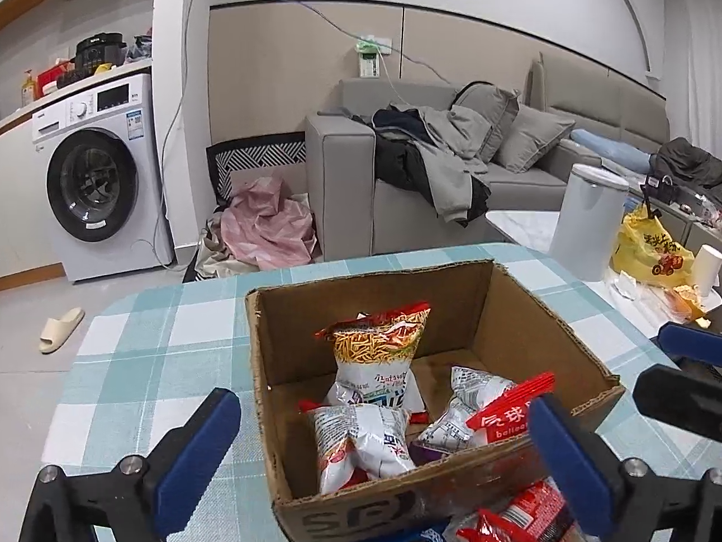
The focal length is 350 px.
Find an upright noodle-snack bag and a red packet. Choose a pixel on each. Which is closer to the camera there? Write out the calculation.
Upright noodle-snack bag: pixel (376, 356), depth ≈ 28.3 cm
Red packet: pixel (504, 418), depth ≈ 21.0 cm
Comparison: 21.0 < 28.3
Closer: red packet
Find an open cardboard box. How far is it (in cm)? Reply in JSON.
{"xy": [549, 328], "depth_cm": 27.2}
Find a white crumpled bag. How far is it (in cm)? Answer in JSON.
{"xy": [359, 443], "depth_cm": 21.0}
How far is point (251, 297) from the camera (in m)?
0.27
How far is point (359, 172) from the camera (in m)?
1.54
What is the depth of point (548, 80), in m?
2.23
